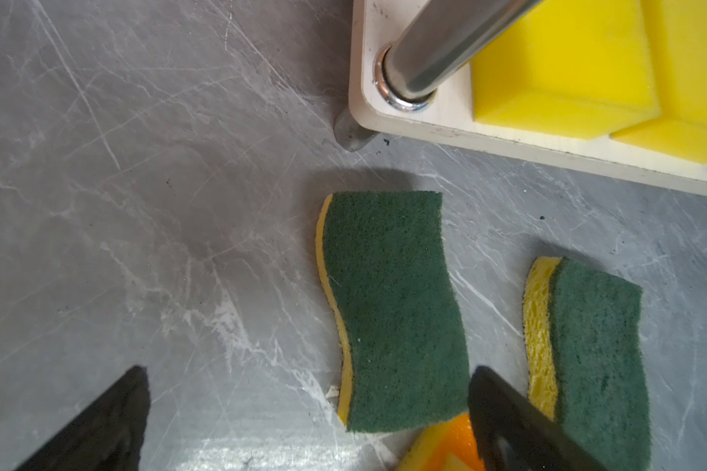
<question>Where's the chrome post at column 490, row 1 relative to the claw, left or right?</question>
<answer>right</answer>
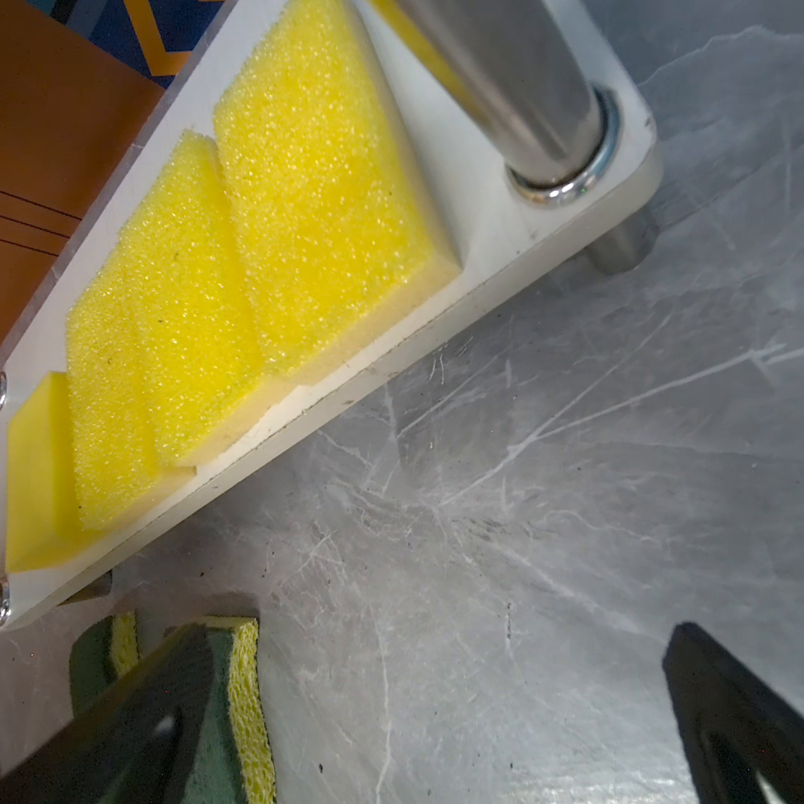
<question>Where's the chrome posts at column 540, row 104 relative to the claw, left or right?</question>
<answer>right</answer>
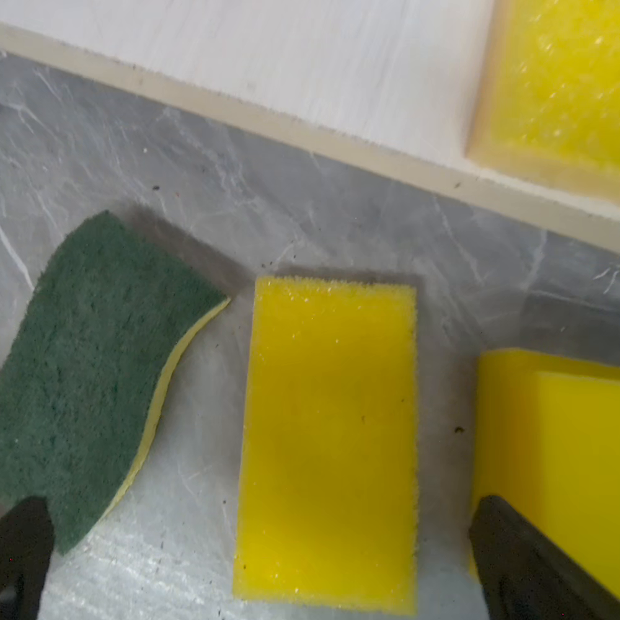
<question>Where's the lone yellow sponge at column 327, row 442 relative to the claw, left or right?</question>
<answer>right</answer>
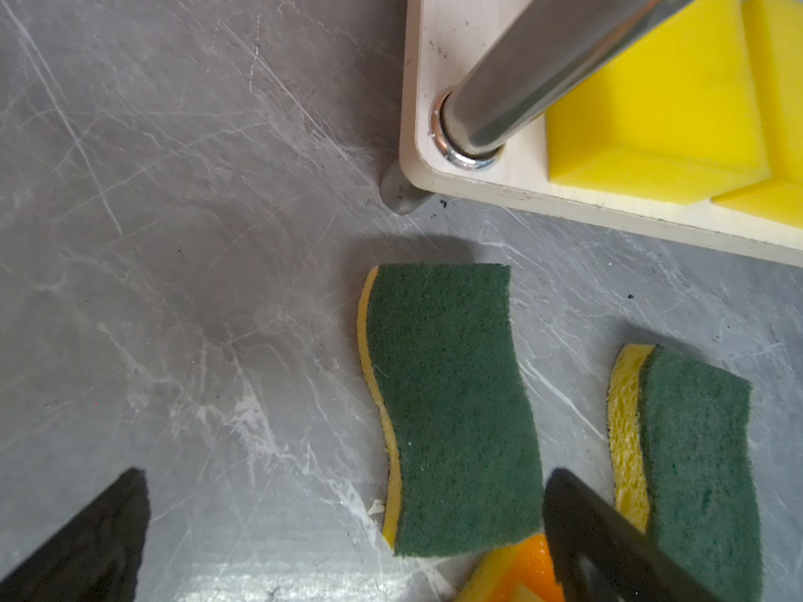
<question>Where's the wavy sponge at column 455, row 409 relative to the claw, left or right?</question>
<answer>right</answer>
